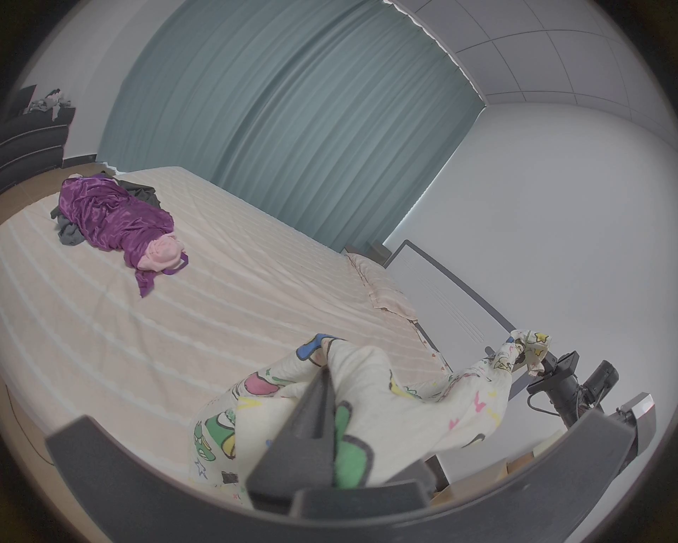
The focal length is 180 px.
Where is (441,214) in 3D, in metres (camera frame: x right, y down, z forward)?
(0.933, -0.506, 1.465)

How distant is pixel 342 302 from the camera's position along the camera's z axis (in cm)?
85.2

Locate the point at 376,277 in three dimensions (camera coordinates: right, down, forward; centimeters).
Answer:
(27.9, 4.3, 128.6)

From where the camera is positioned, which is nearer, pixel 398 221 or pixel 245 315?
pixel 245 315

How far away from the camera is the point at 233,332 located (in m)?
0.383

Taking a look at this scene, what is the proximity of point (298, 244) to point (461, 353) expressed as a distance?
120.8 centimetres

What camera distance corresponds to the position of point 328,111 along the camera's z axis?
123.1 cm

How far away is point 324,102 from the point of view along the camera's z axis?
1183 millimetres

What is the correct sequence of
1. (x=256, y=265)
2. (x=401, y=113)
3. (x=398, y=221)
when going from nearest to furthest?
(x=256, y=265)
(x=401, y=113)
(x=398, y=221)

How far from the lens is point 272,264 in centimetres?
74.3

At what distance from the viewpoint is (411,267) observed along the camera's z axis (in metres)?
1.511

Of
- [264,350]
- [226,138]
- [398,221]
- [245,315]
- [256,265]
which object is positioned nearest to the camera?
[264,350]

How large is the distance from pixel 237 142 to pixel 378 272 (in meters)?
1.596

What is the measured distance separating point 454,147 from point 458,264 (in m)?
1.436

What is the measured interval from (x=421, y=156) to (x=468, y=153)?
497 millimetres

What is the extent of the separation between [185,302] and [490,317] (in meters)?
1.333

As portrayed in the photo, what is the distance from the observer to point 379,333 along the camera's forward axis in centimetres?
81.5

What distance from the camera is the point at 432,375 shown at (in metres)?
0.772

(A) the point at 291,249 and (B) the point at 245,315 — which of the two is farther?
(A) the point at 291,249

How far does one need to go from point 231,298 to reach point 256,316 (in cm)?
8.9

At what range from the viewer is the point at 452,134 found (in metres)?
1.482

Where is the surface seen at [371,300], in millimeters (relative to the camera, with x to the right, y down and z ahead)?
(203, 178, 1093)

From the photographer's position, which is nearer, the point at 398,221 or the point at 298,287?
the point at 298,287
